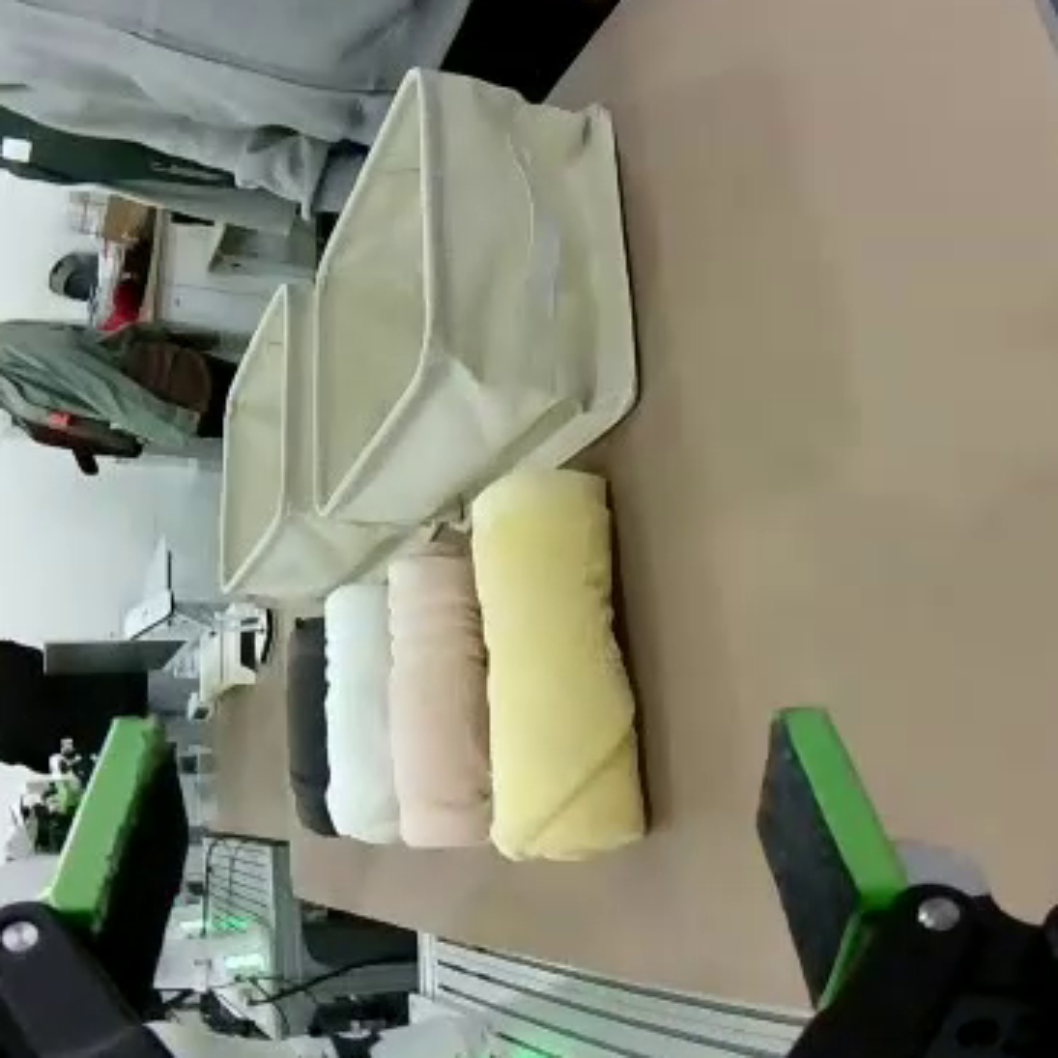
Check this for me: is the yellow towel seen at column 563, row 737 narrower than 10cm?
Yep.

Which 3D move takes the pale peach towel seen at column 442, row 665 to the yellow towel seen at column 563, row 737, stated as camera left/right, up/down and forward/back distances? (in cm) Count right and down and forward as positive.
7.1, 0.6, -17.2

